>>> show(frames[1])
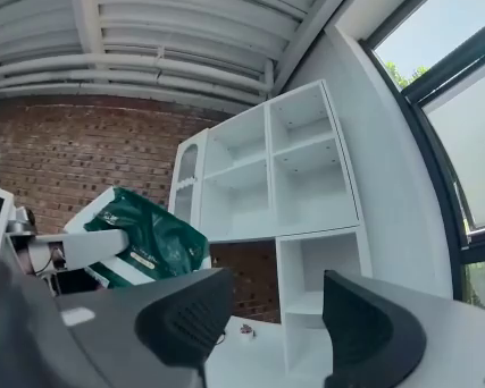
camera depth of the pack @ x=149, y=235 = 18 centimeters
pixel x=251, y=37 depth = 118 centimeters
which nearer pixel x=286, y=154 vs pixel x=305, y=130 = pixel x=286, y=154
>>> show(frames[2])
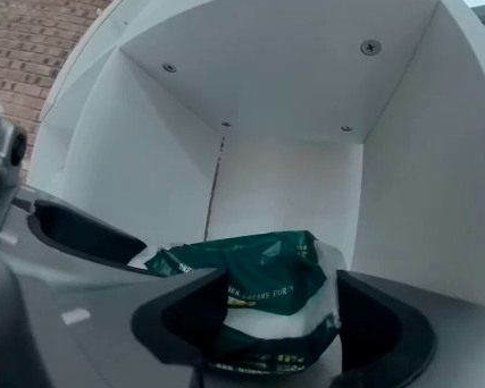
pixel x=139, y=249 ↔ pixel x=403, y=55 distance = 25 centimeters
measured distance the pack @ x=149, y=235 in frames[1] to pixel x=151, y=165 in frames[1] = 132 centimeters
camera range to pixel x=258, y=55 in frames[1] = 137 centimeters
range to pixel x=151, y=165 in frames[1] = 132 centimeters
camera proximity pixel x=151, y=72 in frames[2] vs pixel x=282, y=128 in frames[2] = pixel x=151, y=72 in frames[2]
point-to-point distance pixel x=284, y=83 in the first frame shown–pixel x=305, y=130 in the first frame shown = 90 centimeters
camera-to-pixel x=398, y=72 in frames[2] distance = 8 centimeters
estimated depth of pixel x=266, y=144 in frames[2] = 29 centimeters
